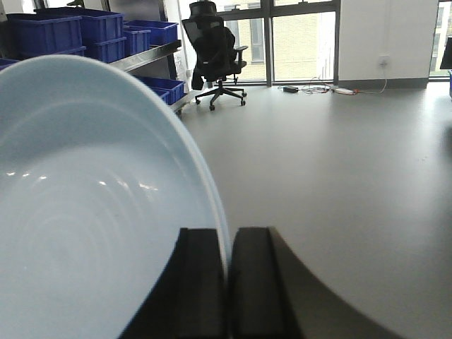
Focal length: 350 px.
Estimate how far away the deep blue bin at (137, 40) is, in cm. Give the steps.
Physical size ≈ 16.5 cm
Endpoints: (137, 30), (137, 53)
Size in pixels = 53 - 30 = 23 px
Distance = focal length · physical size / size in pixels = 350 · 16.5 / 23 = 251.1 cm
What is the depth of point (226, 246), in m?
0.10
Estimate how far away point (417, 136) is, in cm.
250.1
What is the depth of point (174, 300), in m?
0.08
